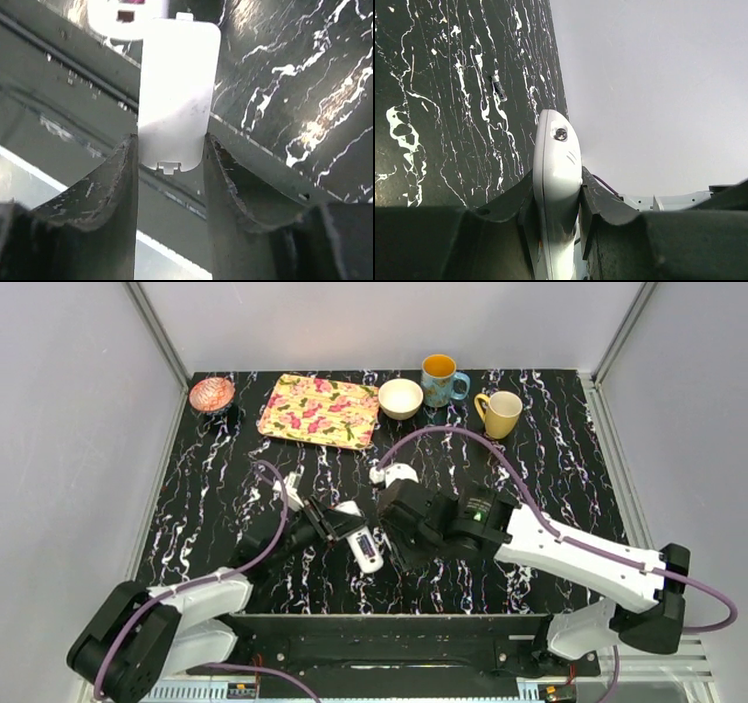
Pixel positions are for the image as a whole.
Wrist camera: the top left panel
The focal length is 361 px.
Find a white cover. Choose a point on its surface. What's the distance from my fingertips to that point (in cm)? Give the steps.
Where the fingertips would meet: at (176, 143), depth ≈ 14.9 cm
White cover: at (177, 75), depth ≈ 13.3 cm
Ahead = object depth − fingertip depth = 13.3 − 14.9 = -1.6 cm
Right of the fingertips ≈ 0.1 cm
Down from the fingertips ≈ -2.7 cm
Straight-line distance = √(ahead² + right² + down²) = √((-1.6)² + 0.1² + (-2.7)²) = 3.1 cm
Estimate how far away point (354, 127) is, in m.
0.351
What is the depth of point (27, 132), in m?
0.384
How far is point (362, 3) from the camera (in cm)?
31.5
